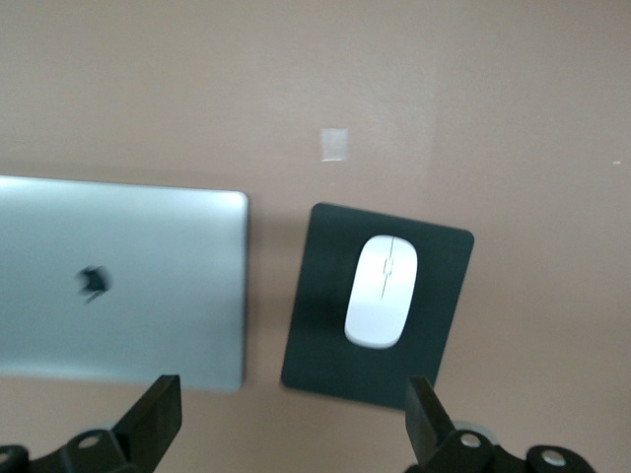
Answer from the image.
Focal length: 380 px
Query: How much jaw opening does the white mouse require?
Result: 57mm
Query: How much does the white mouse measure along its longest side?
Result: 117mm
